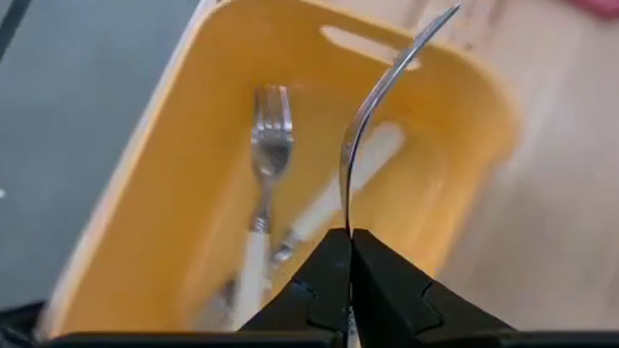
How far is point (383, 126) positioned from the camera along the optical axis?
23.0 centimetres

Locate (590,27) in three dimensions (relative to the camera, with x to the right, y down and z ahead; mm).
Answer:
(154, -80, 220)

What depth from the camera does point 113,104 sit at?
129.3cm

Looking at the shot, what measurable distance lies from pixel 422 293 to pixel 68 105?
1.509 m

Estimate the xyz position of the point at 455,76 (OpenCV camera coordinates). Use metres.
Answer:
(0.060, -0.040, 0.167)

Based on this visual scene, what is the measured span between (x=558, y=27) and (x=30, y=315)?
35.9 centimetres

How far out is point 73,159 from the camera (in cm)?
130.0

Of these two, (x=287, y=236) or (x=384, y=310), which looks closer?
(x=384, y=310)

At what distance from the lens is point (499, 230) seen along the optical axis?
215 millimetres

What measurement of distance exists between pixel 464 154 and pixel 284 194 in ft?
0.333

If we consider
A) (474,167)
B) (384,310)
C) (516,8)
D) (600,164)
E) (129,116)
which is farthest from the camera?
(129,116)

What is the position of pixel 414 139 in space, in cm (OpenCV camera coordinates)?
(5.9, -1.9, 22.7)

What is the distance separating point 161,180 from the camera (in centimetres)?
20.7

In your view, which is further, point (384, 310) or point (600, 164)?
point (600, 164)

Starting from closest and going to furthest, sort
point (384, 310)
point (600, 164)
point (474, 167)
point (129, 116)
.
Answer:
point (384, 310) → point (474, 167) → point (600, 164) → point (129, 116)

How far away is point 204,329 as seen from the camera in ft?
0.734

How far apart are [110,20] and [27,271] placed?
84.7 centimetres

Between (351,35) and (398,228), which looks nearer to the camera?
(351,35)

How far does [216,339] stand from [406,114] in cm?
20.4

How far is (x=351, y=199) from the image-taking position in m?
0.229

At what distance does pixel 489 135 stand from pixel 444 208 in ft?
0.161

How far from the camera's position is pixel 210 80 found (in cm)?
20.4

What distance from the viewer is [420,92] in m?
0.197
